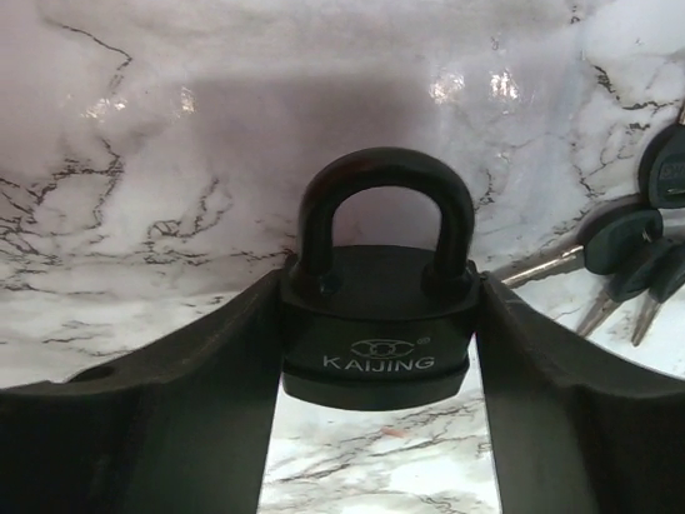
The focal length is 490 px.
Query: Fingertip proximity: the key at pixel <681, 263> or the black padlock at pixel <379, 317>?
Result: The black padlock.
